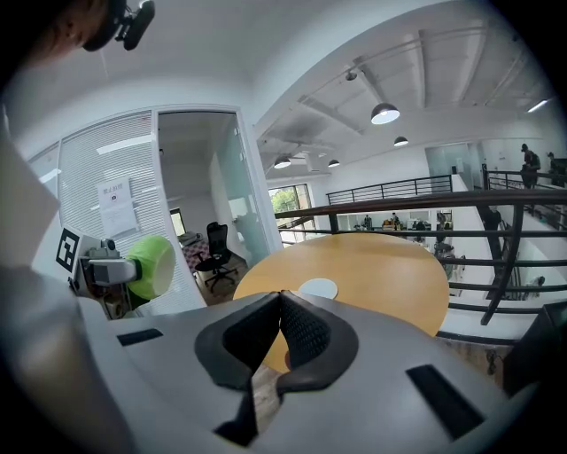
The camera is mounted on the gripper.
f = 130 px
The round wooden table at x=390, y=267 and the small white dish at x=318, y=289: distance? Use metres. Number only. 0.33
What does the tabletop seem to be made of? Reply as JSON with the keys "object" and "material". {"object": "tabletop", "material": "wood"}
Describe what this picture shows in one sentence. A wide-angle view from a gripper shows a rounded table with a white disc on it, beside a dark railing overlooking a bright office space, with a glass-fronted room on the left.
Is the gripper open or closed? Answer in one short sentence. The gripper is closed, with its fingertips together.
